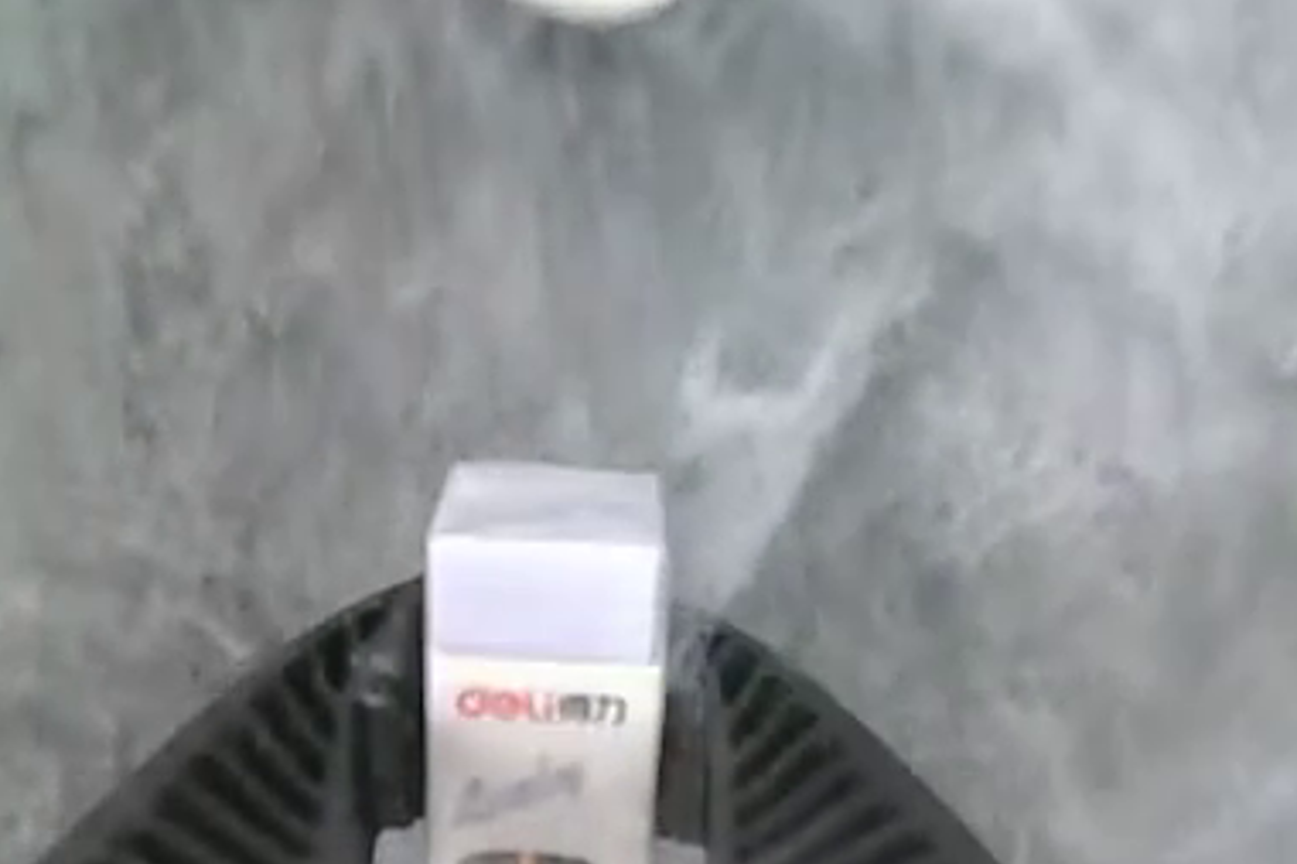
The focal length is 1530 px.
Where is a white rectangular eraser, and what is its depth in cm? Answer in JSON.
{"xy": [537, 817], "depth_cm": 12.0}
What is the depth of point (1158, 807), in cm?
17.8
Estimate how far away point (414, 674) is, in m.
0.120
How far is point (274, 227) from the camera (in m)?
0.173
